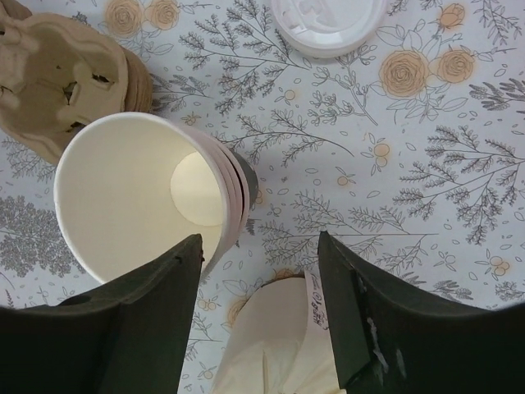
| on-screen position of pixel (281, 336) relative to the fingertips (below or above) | below |
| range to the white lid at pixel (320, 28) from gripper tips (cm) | 19.3 |
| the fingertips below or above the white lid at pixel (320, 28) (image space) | below |
